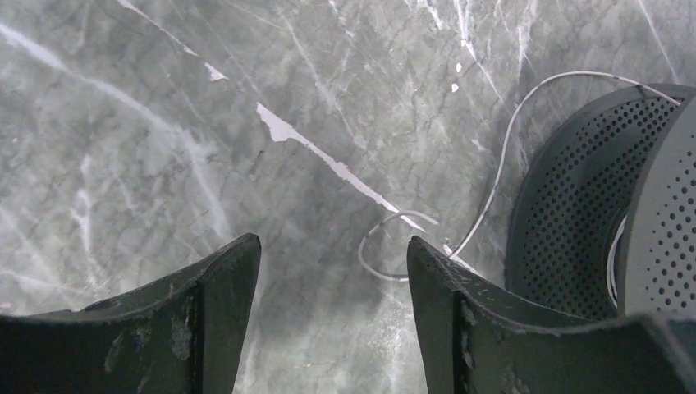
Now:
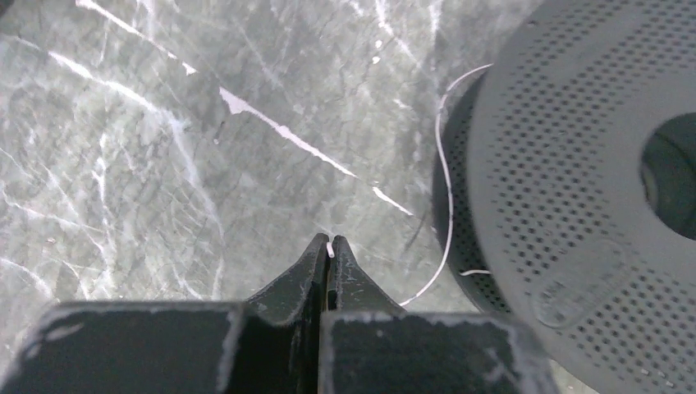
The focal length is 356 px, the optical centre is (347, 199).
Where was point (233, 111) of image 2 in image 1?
[275, 137]
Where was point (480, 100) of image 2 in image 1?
[643, 192]
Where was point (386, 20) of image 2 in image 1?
[469, 39]
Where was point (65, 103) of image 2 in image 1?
[22, 104]
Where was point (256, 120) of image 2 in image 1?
[306, 152]
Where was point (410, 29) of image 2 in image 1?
[495, 54]
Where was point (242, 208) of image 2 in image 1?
[285, 265]
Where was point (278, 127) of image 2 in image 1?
[334, 164]
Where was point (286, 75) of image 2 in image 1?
[345, 96]
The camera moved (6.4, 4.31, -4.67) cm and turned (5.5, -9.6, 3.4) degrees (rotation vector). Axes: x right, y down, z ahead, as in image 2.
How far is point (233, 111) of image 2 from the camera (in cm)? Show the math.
Same point in image 1: (275, 137)
Lens distortion: small
Without the rotation = (275, 137) rotated by (-5.5, 9.6, -3.4) degrees = (334, 175)
Disparity in x = 334 - 233 = 101 px
Pixels from centre = 334 - 347 = -13 px
Depth = (focal length * move right - pixels from centre * move ahead) / disparity = (356 * 6.4 - (-13) * (-4.67)) / 101 = (2278.4 - 60.71) / 101 = 2217.69 / 101 = 22.0 cm
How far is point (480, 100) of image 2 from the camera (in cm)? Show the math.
Same point in image 1: (643, 192)
Lens distortion: small
Without the rotation = (643, 192) rotated by (-5.5, 9.6, -3.4) degrees = (761, 205)
Disparity in x = 761 - 480 = 281 px
Pixels from centre = 761 - 347 = 414 px
Depth = (focal length * move right - pixels from centre * move ahead) / disparity = (356 * 6.4 - 414 * (-4.67)) / 281 = (2278.4 - (-1933.38)) / 281 = 4211.78 / 281 = 15.0 cm
